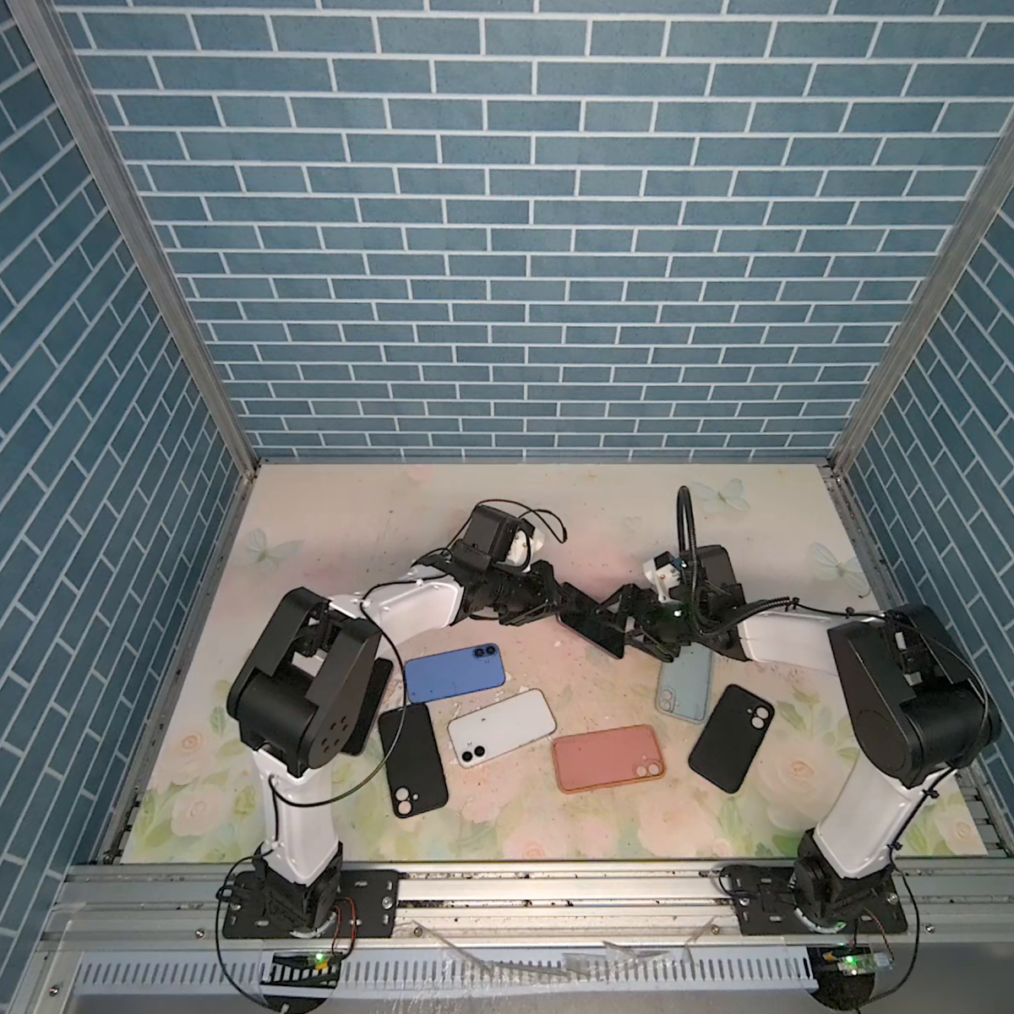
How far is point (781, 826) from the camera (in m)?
0.817
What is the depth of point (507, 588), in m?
0.820
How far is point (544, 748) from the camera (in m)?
0.876
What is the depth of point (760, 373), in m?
1.115
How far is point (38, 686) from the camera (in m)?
0.721
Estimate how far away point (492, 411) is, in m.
1.175
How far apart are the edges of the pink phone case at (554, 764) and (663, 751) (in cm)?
15.5
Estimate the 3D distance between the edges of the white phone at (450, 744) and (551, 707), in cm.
15.3
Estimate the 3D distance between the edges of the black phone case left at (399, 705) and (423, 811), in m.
0.150
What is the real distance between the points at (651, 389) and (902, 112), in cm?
51.0
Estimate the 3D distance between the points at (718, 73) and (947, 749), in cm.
78.0
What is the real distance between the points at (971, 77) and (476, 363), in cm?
76.9
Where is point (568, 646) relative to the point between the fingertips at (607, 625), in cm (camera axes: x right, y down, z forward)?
-6.0, 3.5, 2.0
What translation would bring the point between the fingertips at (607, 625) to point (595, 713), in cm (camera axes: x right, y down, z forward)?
-2.6, 11.9, -5.3
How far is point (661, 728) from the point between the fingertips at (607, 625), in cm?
16.7
